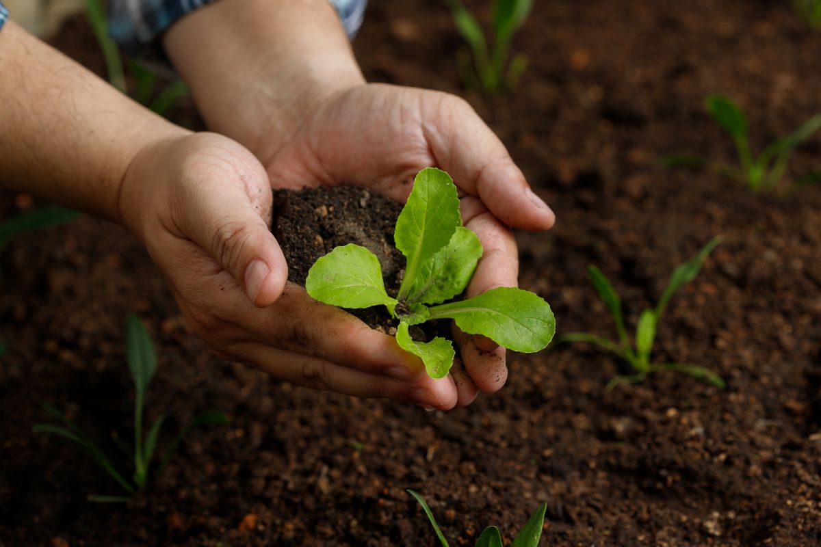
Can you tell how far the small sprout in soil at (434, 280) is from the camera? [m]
Along the camera's viewing axis, the small sprout in soil at (434, 280) is 0.485 m out.

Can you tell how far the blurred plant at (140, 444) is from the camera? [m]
Along the camera's viewing axis, the blurred plant at (140, 444) is 0.544 m out.

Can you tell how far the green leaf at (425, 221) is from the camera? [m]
Along the camera's viewing axis, the green leaf at (425, 221) is 0.467 m out.

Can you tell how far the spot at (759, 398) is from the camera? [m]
Along the camera's viewing axis, the spot at (759, 398) is 0.563 m out.

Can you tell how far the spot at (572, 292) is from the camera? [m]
Along the camera's viewing axis, the spot at (572, 292) is 0.647 m out.

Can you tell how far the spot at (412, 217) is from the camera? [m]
Along the camera's viewing axis, the spot at (412, 217) is 0.467 m out.

